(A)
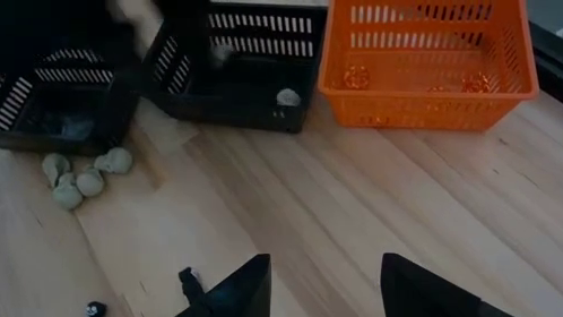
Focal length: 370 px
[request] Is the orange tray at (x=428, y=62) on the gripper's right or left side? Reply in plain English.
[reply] Pretty sure it's right.
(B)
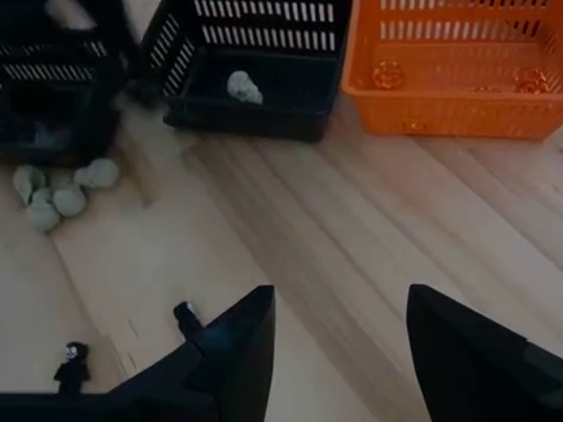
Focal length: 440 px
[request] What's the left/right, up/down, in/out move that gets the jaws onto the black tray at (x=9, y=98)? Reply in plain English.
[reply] That's 27.7 cm to the left, 2.8 cm up and 32.1 cm forward.
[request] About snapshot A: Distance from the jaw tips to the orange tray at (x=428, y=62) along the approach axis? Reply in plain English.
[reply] 27.4 cm from the fingertips.
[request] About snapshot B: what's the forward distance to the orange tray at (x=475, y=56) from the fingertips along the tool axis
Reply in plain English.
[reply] That'd be 27.3 cm.
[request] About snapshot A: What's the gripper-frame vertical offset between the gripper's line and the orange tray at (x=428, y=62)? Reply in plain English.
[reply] You need 6.3 cm up.
